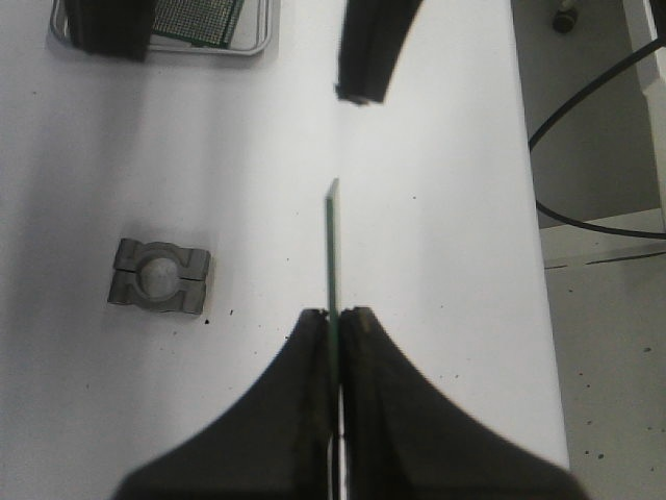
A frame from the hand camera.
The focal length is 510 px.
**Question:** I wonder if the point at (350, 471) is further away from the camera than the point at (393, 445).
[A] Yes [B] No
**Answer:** A

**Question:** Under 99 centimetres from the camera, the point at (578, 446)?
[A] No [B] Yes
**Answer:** B

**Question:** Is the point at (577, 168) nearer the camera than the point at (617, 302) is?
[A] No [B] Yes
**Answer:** A

